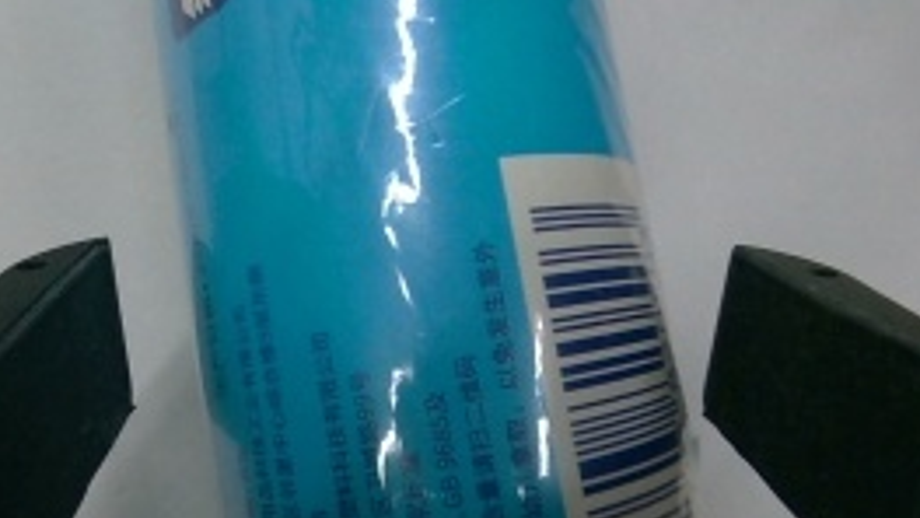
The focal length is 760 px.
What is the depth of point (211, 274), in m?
0.086
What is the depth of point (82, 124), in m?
0.133
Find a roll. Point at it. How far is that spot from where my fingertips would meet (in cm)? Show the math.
Where the fingertips would meet: at (401, 271), depth ≈ 10.8 cm
Roll: at (414, 376), depth ≈ 7.4 cm
Forward = object depth - fingertip depth = 7.4 - 10.8 = -3.4 cm
Right of the fingertips ≈ 0.0 cm
Down from the fingertips ≈ 1.2 cm
Distance = √(forward² + right² + down²) = √((-3.4)² + 0.0² + 1.2²) = 3.6 cm
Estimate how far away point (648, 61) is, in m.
0.138
